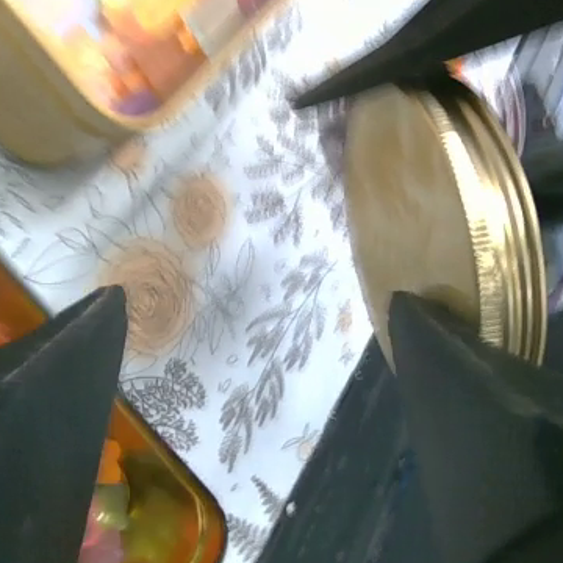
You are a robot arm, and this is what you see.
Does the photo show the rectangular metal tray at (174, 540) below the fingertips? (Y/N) Y.
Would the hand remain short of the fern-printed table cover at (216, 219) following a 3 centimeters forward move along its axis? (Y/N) Y
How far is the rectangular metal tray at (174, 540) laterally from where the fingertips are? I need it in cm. The left/right gap between the gripper fingers and the rectangular metal tray at (174, 540) measures 2.3 centimeters left.
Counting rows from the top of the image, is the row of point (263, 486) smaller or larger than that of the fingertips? The row number is larger for point (263, 486).
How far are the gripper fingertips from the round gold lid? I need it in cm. The gap from the gripper tips to the round gold lid is around 4.8 centimeters.
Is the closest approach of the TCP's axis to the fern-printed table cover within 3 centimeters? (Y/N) N
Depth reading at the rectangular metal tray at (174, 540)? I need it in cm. The rectangular metal tray at (174, 540) has a depth from the camera of 17.4 centimeters.
